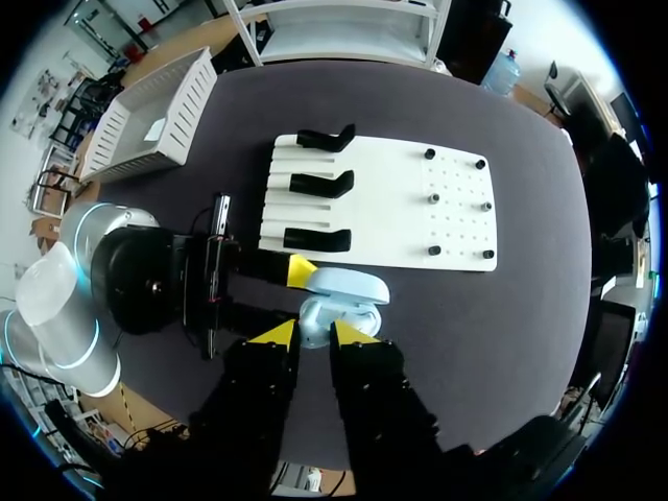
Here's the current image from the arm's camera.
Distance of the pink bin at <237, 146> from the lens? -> not in frame
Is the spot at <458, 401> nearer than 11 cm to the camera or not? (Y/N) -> N
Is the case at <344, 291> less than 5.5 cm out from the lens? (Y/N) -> N
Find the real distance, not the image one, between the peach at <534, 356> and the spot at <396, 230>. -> peach not visible
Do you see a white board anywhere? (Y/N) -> Y
